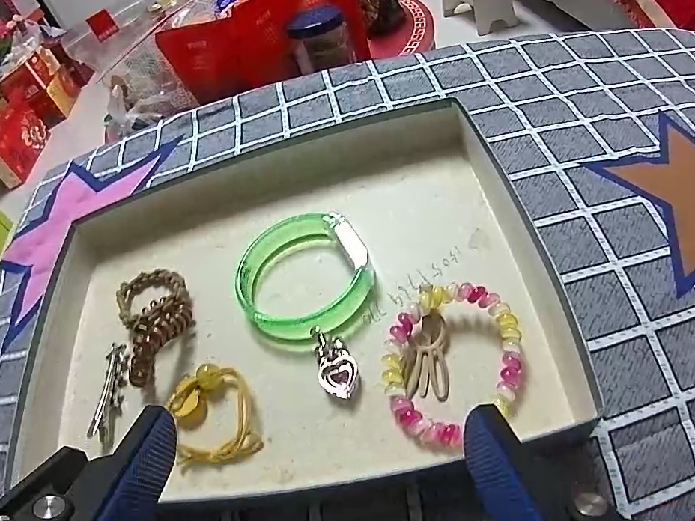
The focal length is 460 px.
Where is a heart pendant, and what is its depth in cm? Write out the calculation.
Position in the image: (336, 365)
Opposite edges: (332, 339), (342, 399)
Span in the image = √((342 - 332)² + (399 - 339)²) = 61 px
Real span ≈ 2.9 cm
Depth = focal length · real span / span in the image = 460 · 2.9 / 61 = 21.9 cm
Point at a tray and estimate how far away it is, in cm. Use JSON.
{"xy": [415, 180], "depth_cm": 27.3}
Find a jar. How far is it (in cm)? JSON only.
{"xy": [320, 34], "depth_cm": 61.7}
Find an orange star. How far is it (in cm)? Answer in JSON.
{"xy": [686, 173], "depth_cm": 21.6}
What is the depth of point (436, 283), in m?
0.227
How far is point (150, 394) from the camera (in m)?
0.242
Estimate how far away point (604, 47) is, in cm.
30.3
